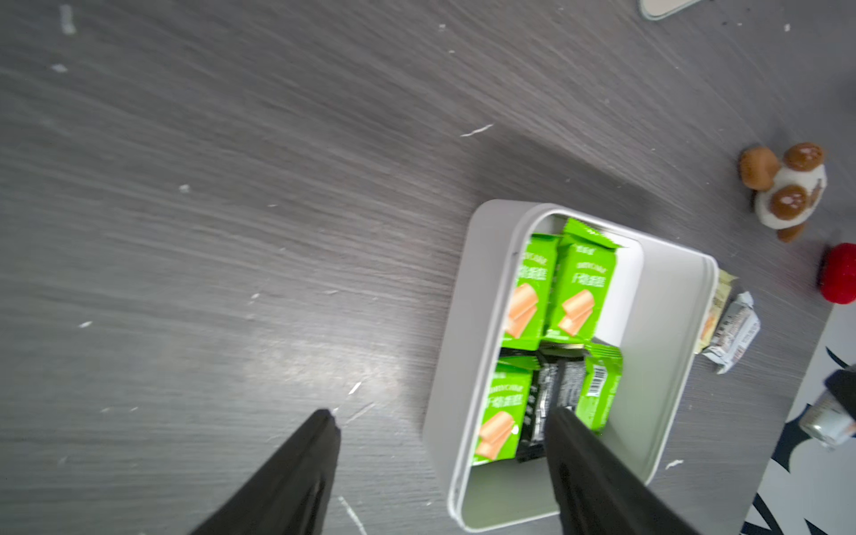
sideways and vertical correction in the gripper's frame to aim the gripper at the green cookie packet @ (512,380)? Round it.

Right by 0.05 m, then down by 0.06 m

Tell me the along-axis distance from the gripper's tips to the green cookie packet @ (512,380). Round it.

0.08 m

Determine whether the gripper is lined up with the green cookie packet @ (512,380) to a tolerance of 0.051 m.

Nope

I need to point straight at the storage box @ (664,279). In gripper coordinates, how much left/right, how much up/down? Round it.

Right by 0.19 m, then down by 0.04 m

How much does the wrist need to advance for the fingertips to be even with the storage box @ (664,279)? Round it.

0.15 m

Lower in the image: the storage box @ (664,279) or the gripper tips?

The gripper tips

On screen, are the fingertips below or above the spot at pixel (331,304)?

Below

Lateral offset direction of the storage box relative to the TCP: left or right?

Right

